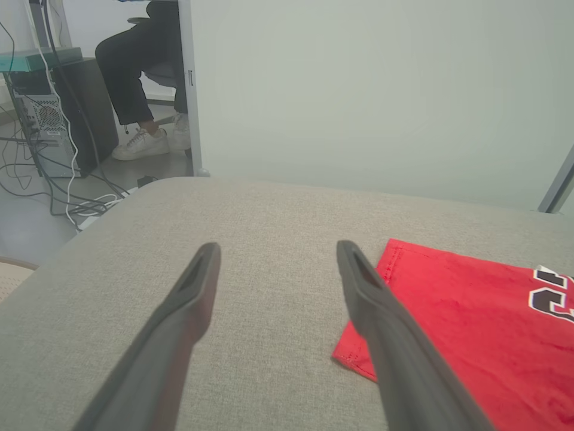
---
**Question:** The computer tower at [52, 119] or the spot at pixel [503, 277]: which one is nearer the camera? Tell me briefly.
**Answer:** That would be the spot at pixel [503, 277].

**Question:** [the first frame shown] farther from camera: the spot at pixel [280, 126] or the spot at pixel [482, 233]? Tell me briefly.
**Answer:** The spot at pixel [280, 126].

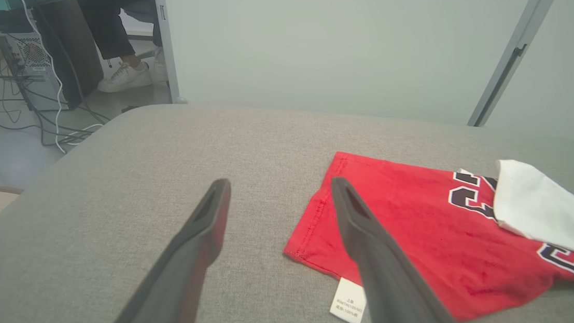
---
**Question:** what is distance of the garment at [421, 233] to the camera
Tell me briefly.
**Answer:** 25.3 cm or so.

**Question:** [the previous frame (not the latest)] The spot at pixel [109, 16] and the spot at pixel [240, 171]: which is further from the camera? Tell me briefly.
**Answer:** It's the spot at pixel [109, 16].

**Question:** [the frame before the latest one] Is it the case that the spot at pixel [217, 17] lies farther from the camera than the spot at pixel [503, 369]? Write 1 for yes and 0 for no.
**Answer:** 1

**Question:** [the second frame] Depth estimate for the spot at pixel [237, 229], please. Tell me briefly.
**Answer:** Approximately 25.6 cm.

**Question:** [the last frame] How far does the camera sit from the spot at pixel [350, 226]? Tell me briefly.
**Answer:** Close to 8.0 cm.

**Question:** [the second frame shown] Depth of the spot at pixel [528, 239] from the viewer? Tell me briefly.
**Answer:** Roughly 22.8 cm from the viewpoint.

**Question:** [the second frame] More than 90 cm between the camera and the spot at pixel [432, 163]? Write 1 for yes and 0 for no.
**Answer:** 0

